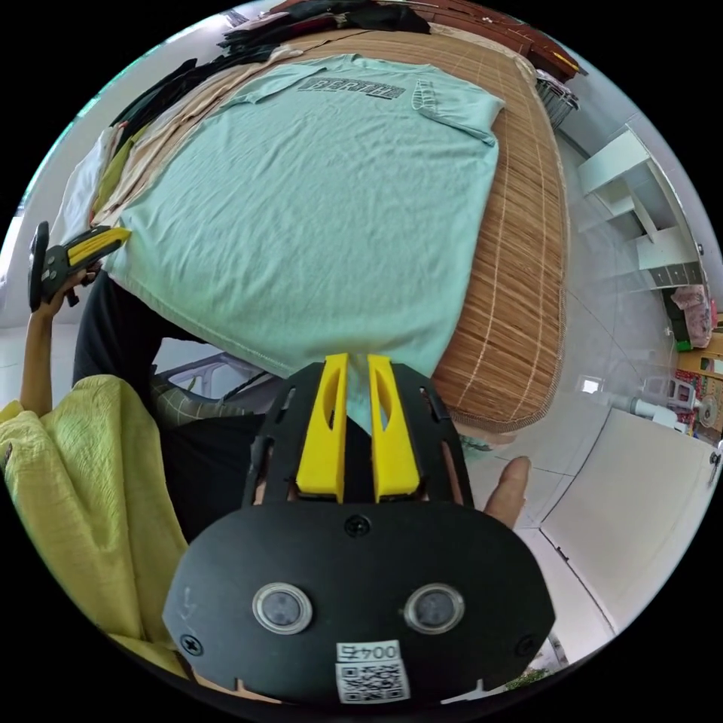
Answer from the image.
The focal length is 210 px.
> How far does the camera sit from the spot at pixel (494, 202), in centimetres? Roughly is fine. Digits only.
18
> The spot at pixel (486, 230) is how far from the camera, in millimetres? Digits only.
181
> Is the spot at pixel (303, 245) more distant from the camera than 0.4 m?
no
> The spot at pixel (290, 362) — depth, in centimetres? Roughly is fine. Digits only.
19
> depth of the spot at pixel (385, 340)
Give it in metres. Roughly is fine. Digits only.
0.17
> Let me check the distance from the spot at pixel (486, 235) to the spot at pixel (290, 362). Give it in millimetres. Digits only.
247
